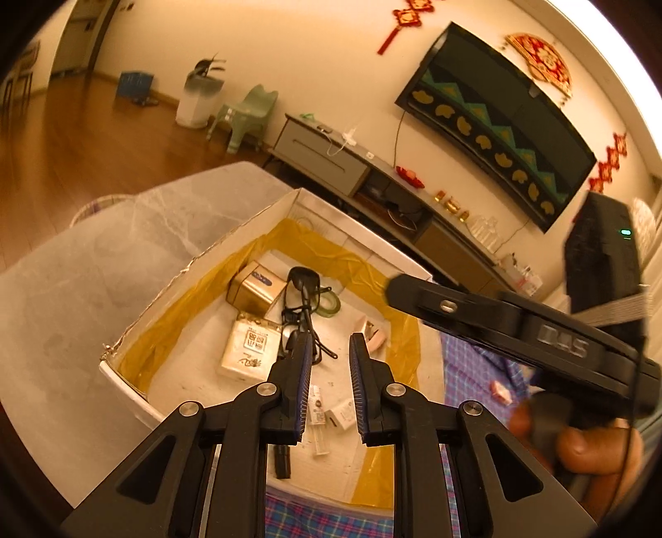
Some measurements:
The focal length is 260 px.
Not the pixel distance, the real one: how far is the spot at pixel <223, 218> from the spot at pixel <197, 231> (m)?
~0.06m

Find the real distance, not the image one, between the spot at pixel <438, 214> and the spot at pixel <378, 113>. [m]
roughly 0.80m

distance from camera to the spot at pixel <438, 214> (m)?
That's 1.39m.

